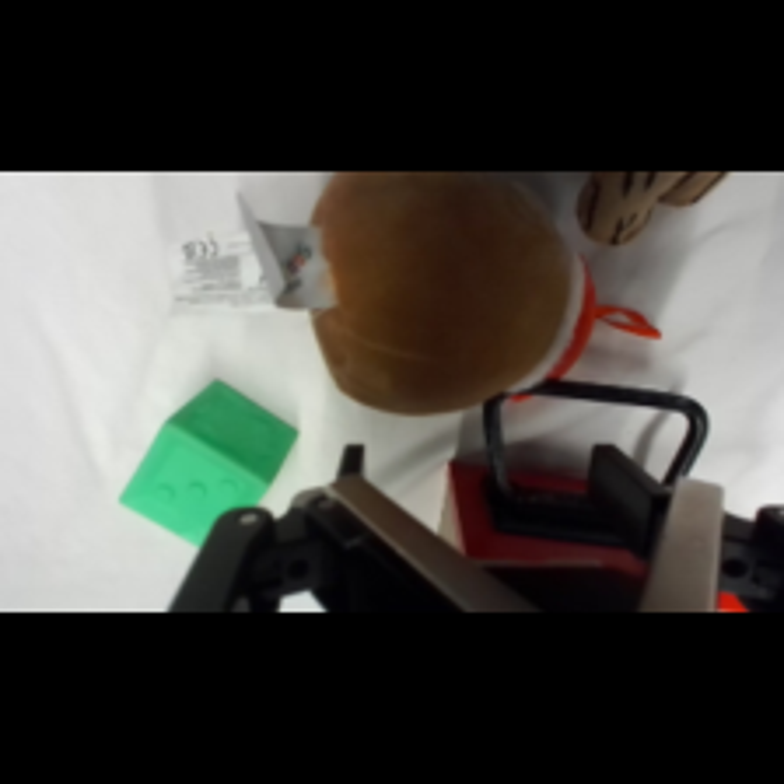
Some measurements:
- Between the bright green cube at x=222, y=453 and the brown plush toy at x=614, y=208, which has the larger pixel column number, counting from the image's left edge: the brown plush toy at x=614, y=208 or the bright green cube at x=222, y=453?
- the brown plush toy
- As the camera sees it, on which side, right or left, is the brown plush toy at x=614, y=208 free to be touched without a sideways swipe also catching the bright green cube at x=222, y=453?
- right
